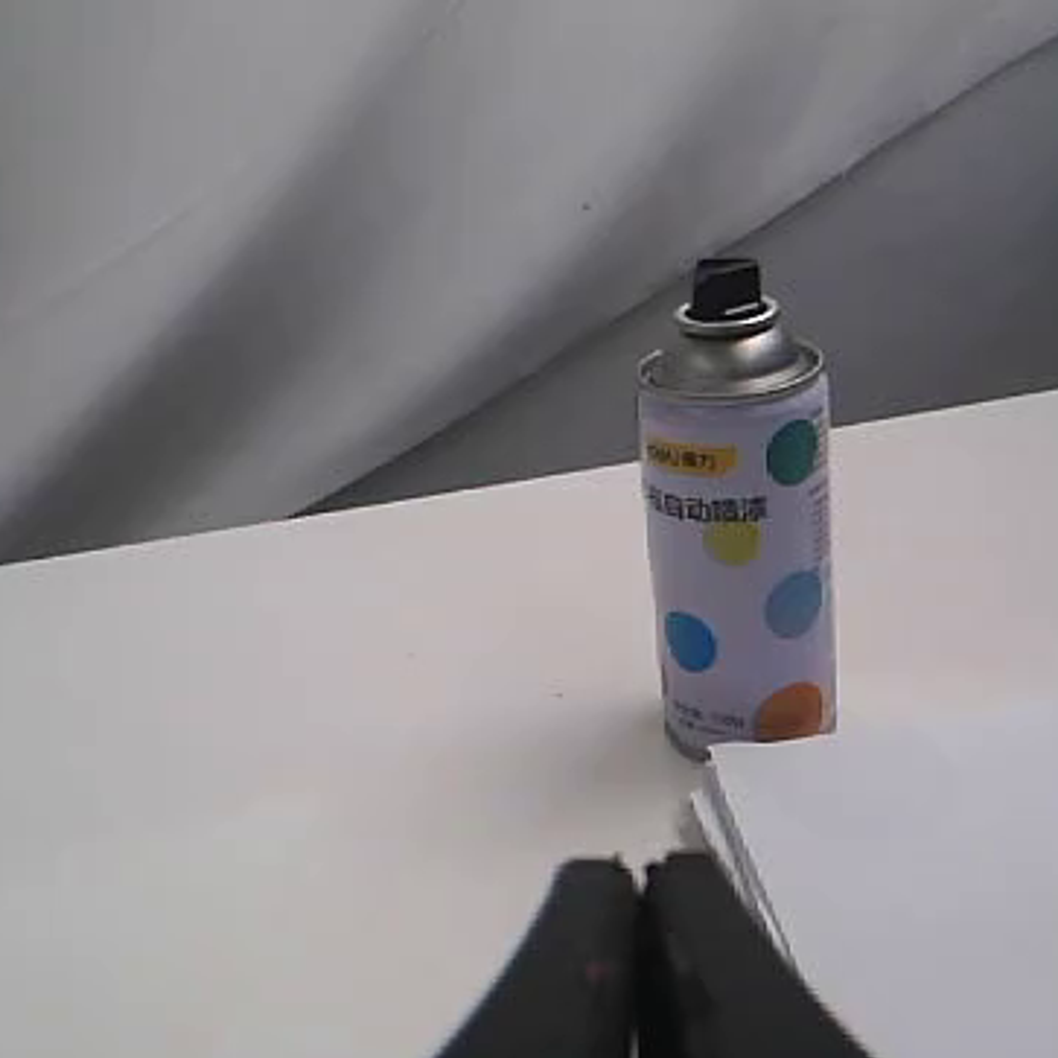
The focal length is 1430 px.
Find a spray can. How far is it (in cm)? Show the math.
Pixel: (733, 394)
Opposite edges: (728, 257), (743, 738)
Span in the image = √((743 − 728)² + (738 − 257)²) = 481 px
Actual span ≈ 15.2 cm
Distance = focal length × actual span / span in the image = 1430 × 15.2 / 481 = 45.2 cm
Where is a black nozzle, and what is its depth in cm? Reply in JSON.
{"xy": [727, 284], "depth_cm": 41.9}
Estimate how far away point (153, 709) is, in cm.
55.4
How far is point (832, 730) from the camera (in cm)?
49.0
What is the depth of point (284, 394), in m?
0.94
